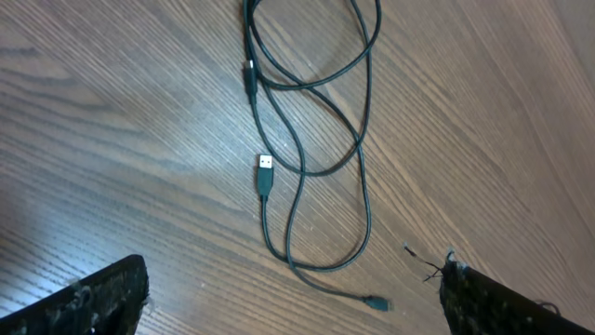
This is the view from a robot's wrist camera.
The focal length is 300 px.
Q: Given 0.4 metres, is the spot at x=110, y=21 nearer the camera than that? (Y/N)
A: Y
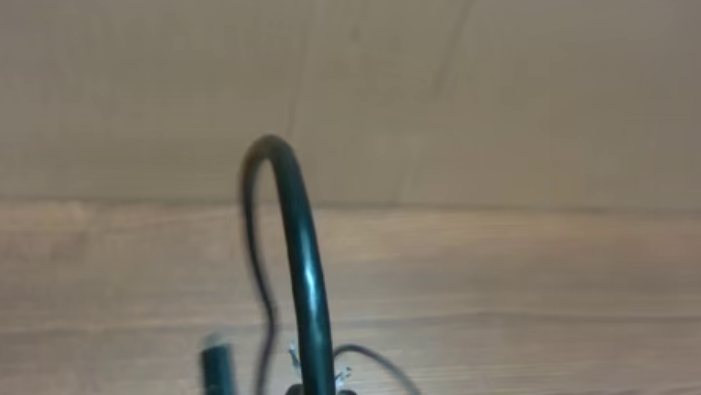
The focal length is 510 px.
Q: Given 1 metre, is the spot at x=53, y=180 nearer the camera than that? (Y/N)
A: Y
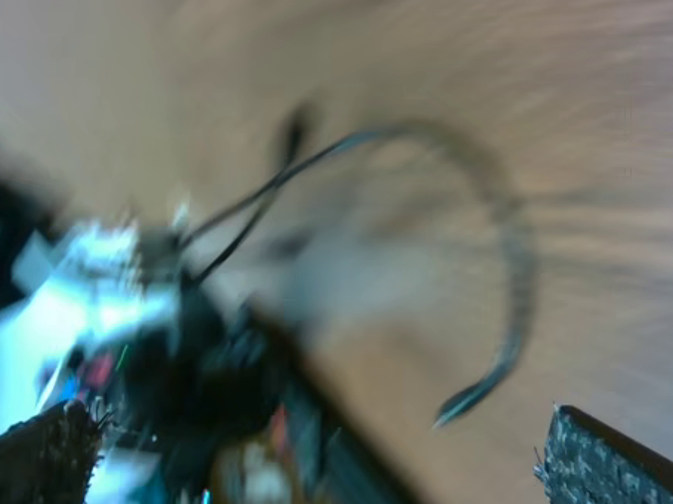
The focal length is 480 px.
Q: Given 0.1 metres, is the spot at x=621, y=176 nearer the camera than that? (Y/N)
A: N
